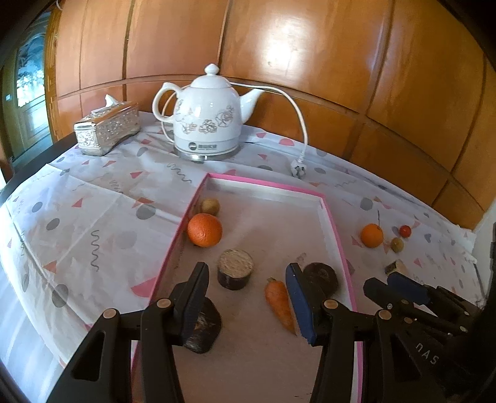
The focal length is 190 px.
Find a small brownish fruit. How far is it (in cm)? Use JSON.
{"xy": [210, 206], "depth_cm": 23.8}
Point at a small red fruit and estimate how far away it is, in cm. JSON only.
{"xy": [405, 230], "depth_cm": 30.2}
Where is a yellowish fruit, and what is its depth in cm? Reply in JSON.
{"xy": [397, 244], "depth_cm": 26.3}
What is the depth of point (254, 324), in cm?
15.8
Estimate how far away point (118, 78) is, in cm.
43.9
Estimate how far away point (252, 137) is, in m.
0.448
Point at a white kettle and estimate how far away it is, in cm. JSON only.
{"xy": [206, 117], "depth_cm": 31.1}
